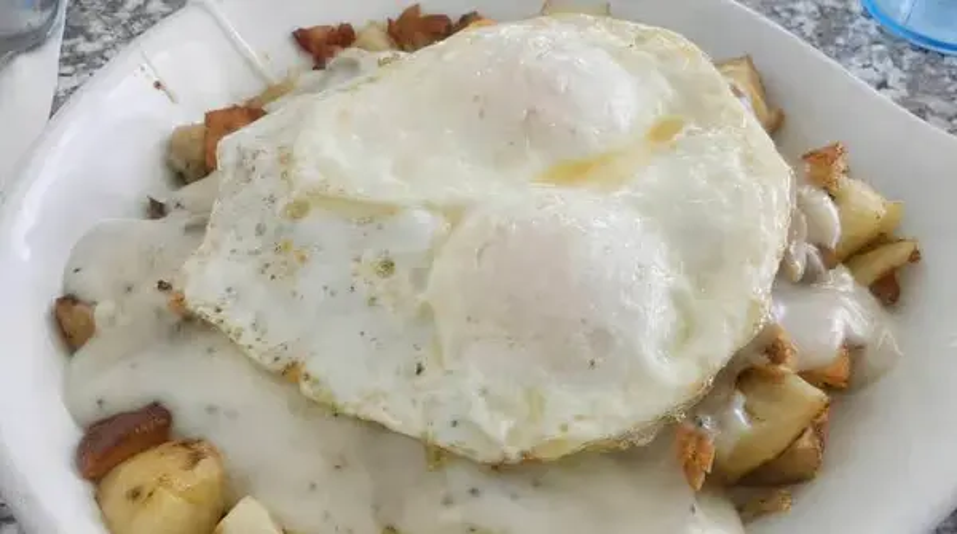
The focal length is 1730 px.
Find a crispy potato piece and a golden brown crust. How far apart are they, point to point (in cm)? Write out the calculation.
Crispy potato piece: pixel (767, 418), depth ≈ 39.9 cm
Golden brown crust: pixel (122, 439), depth ≈ 39.7 cm
Difference across the image ≈ 14.9 cm
Depth difference = 39.9 - 39.7 = 0.2 cm
Total distance = sqrt(difference across the image^2 + depth difference^2) = sqrt(14.9^2 + 0.2^2) = 14.9 cm
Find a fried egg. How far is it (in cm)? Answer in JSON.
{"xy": [504, 239], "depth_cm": 39.2}
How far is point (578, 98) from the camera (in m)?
0.419
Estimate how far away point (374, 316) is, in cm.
39.8
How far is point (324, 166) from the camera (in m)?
0.418
